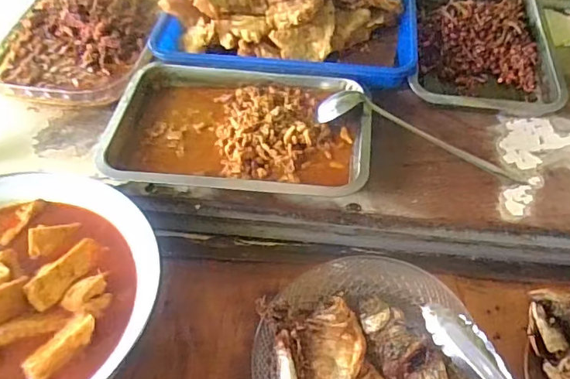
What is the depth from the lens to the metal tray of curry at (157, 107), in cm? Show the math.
Edges: (110, 119), (371, 140)
Physical size across the view ~ 32.0 cm
Apparent size = sqrt((371 - 110)**2 + (140 - 119)**2) = 262 px
Focal length ~ 490 px
Depth = focal length * physical size / apparent size = 490 * 32.0 / 262 = 59.8 cm
